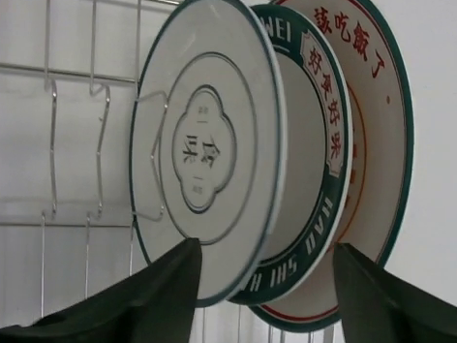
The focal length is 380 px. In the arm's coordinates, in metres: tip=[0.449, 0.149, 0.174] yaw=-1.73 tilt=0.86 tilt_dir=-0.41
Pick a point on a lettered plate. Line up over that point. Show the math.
Lettered plate: pixel (359, 36)
Spot straight below the gripper: (206, 214)
Gap right in the image ≈ 0.055 m
Gap up in the image ≈ 0.097 m
Image right, in the arm's axes = (cos(yaw), sin(yaw)) = (cos(-1.73), sin(-1.73)) = (-0.159, -0.987)
Image up, in the arm's axes = (-sin(yaw), cos(yaw)) = (0.987, -0.159)
Move = gap right × image right + gap up × image up = 0.055 × (-0.159, -0.987) + 0.097 × (0.987, -0.159) = (0.087, -0.070) m
Goal = tip + move = (0.449, 0.149) + (0.087, -0.070) = (0.536, 0.079) m
Distance to move = √(0.087² + (-0.070)²) = 0.112 m
Lined up before moving (within 0.02 m)? 0.112 ≥ 0.02, so no
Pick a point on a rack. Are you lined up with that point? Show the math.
Rack: pixel (104, 209)
Spot straight below the gripper: (206, 214)
Gap right in the image ≈ -0.082 m
Gap up in the image ≈ 0.006 m
Image right, in the arm's axes = (cos(yaw), sin(yaw)) = (cos(-1.73), sin(-1.73)) = (-0.159, -0.987)
Image up, in the arm's axes = (-sin(yaw), cos(yaw)) = (0.987, -0.159)
Move = gap right × image right + gap up × image up = -0.082 × (-0.159, -0.987) + 0.006 × (0.987, -0.159) = (0.019, 0.080) m
Goal = tip + move = (0.449, 0.149) + (0.019, 0.080) = (0.468, 0.229) m
Distance to move = √(0.019² + 0.080²) = 0.082 m
Lined up (within 0.02 m)? 0.082 ≥ 0.02, so no
